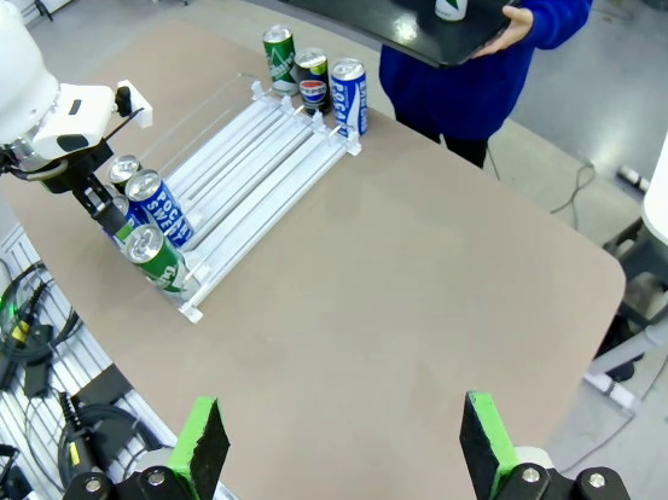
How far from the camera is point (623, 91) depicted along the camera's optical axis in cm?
200.5

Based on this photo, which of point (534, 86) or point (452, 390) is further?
point (534, 86)

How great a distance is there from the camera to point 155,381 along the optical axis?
0.563 m

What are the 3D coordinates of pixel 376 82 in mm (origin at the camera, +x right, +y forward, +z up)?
(202, 2051, 824)

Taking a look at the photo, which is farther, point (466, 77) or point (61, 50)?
point (61, 50)

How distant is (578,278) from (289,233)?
435mm

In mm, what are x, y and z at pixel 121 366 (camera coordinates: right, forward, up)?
(-313, 577, -167)

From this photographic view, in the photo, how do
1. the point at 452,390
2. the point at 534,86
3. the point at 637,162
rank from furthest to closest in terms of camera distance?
the point at 534,86 → the point at 637,162 → the point at 452,390

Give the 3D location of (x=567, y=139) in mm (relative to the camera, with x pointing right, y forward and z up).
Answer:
(1110, 1857, 540)

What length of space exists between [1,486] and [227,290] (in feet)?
2.103

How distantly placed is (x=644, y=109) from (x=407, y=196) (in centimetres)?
218.3

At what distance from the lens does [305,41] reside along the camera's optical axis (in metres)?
2.259

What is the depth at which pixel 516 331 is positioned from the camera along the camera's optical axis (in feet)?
1.807

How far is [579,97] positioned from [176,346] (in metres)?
2.275

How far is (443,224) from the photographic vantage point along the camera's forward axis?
2.082 ft

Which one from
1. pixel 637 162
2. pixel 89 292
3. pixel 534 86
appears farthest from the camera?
pixel 534 86

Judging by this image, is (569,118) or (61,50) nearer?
(569,118)

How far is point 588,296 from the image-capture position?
0.562 metres

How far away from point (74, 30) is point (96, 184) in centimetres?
330.3

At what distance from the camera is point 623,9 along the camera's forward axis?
2.446 meters

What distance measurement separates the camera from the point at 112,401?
689mm

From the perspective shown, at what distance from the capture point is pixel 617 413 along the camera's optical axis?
127.9cm
